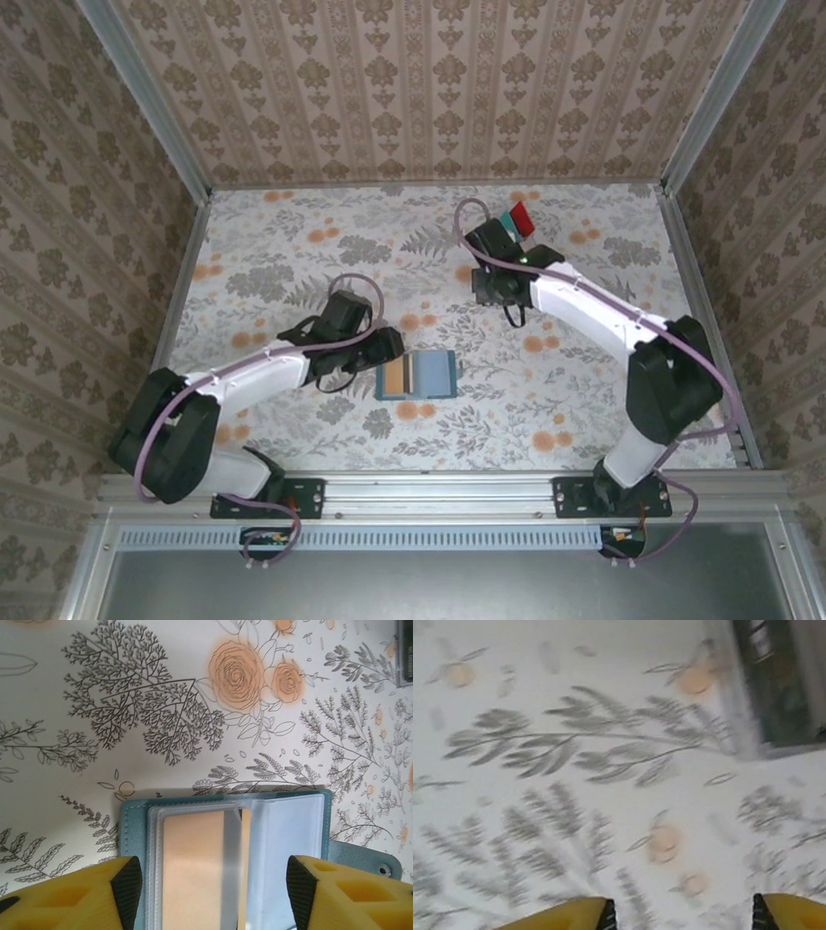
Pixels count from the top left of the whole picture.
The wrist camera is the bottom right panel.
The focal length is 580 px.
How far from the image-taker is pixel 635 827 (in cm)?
21.9

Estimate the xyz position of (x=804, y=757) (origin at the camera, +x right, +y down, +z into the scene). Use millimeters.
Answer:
(70, -7, 211)

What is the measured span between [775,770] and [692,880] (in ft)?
0.168

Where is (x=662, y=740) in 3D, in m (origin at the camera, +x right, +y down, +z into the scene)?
(0.016, -0.013, 0.216)

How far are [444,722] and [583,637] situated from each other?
0.203 feet

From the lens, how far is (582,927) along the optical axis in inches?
3.24

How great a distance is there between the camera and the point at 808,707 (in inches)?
6.27

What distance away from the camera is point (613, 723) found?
0.218m

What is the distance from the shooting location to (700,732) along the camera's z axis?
0.214 metres

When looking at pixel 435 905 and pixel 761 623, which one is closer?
pixel 761 623

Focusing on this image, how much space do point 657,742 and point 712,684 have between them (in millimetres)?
30

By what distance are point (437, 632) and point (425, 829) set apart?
0.075 meters

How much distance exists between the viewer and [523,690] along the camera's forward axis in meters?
0.220

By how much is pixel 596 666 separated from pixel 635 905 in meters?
0.090

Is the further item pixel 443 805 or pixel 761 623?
pixel 443 805

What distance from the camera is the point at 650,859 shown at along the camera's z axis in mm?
219

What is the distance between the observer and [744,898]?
0.216m

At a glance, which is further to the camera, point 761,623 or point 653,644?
point 653,644

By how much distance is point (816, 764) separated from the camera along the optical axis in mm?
211

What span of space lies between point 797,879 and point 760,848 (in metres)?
0.018

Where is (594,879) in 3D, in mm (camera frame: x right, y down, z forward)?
(-9, 38, 221)
